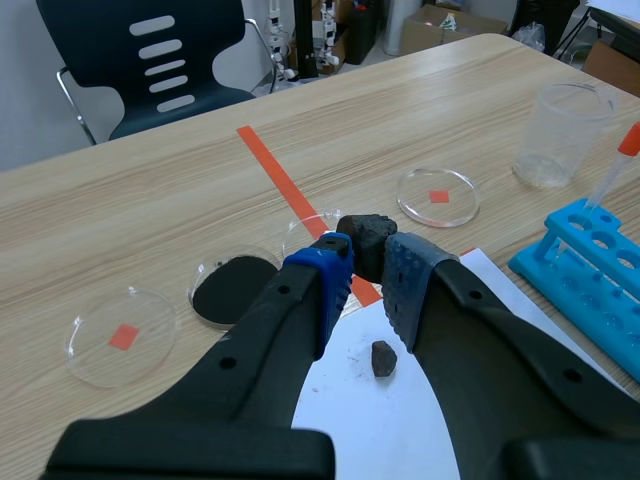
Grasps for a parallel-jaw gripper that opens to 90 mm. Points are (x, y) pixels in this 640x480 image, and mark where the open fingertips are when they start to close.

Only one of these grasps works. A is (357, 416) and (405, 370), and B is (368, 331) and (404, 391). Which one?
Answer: B

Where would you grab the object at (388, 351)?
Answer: [[357, 361], [408, 362]]

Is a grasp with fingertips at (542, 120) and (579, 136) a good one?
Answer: No

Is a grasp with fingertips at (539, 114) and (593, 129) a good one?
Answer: No

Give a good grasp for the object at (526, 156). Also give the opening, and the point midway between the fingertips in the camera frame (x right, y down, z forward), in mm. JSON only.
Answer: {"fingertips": [[523, 109], [611, 135]], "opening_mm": 90, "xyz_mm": [261, -136, 421]}

